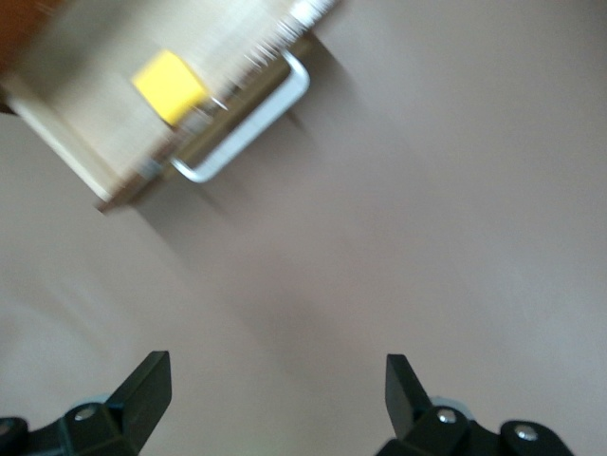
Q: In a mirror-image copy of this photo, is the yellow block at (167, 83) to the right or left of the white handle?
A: right
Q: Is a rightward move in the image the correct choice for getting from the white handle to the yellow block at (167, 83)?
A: no
